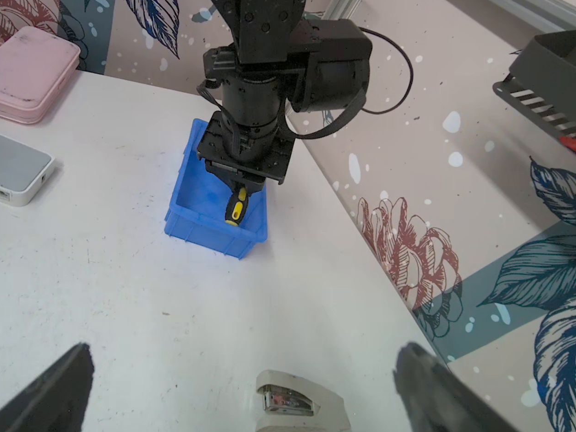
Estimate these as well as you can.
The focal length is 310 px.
find the forward offset of the blue bin located at (200, 196) from the fingertips along the tool axis
Write numbers in words. -> thirty-six centimetres
How far laterally do the gripper fingers have to travel to be aligned with the blue bin located at (200, 196)? Write numbers in words. -> left by seven centimetres
